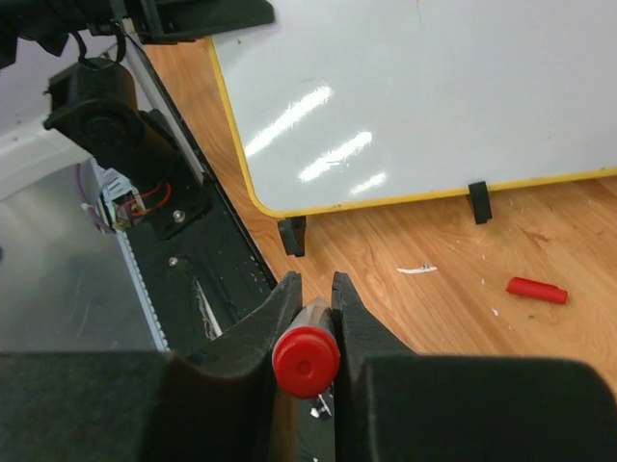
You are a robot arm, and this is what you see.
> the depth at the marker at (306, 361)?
Estimated at 2.9 inches.
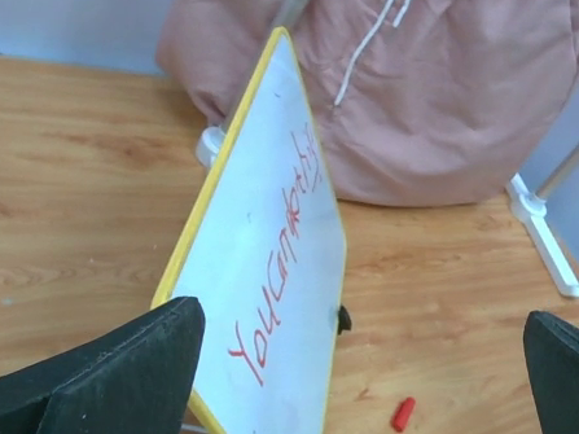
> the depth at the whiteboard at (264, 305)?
Estimated at 15.6 inches.
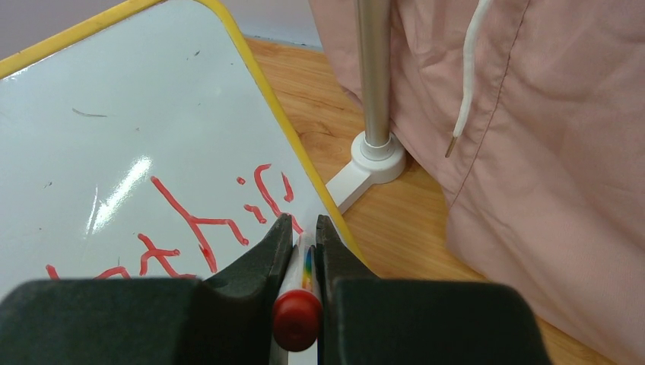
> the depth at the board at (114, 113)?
Estimated at 6.1 inches.
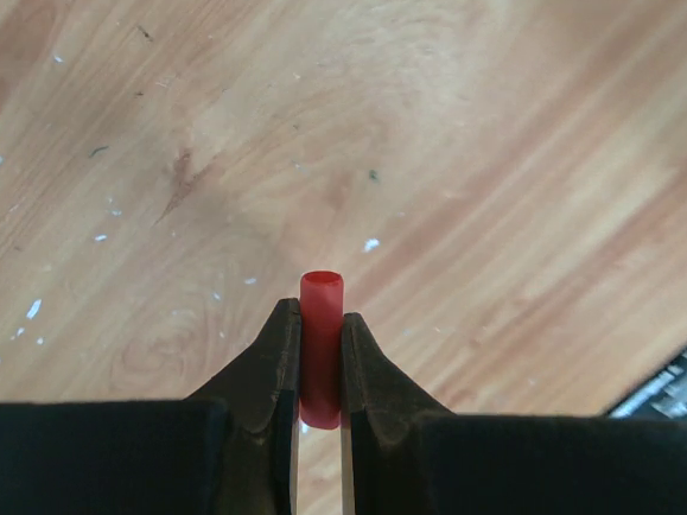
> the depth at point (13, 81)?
Estimated at 6.1 inches.
